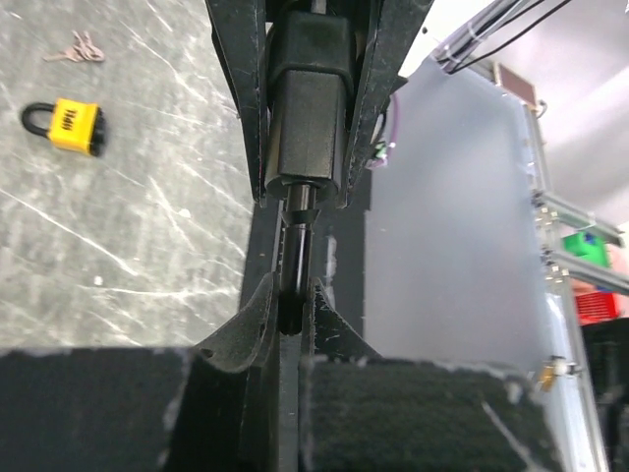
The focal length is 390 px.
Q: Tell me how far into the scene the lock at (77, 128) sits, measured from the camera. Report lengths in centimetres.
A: 35.6 cm.
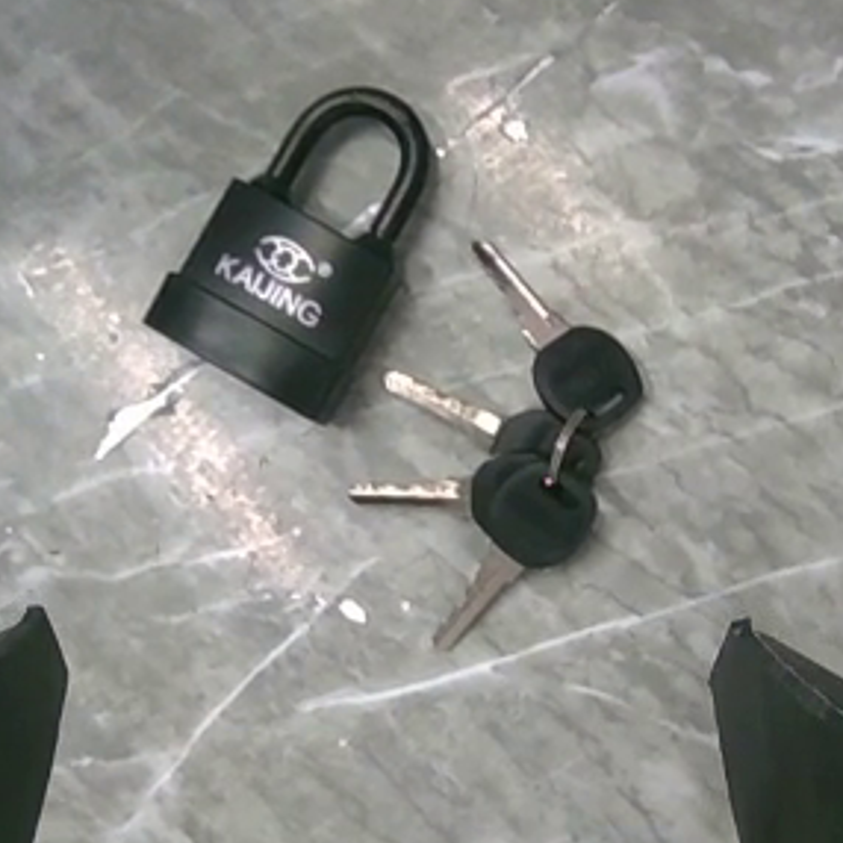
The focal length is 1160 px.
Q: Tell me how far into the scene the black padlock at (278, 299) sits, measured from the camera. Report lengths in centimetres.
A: 30.7 cm.
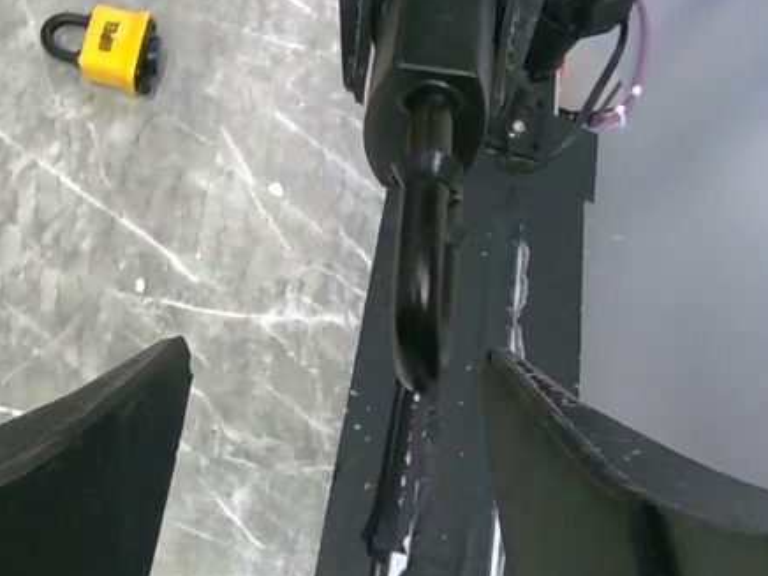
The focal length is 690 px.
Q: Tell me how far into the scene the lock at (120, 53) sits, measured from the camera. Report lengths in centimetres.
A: 41.0 cm.
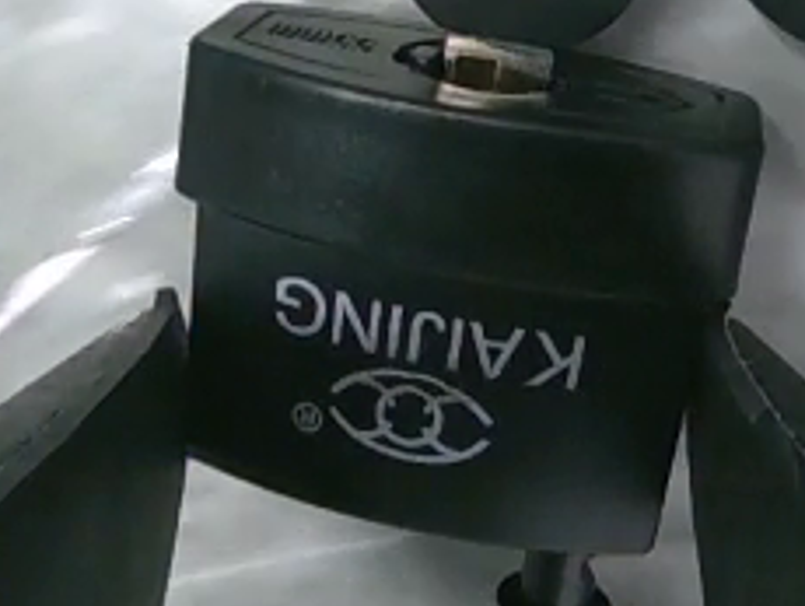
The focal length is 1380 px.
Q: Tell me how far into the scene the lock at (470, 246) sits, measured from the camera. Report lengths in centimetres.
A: 12.8 cm.
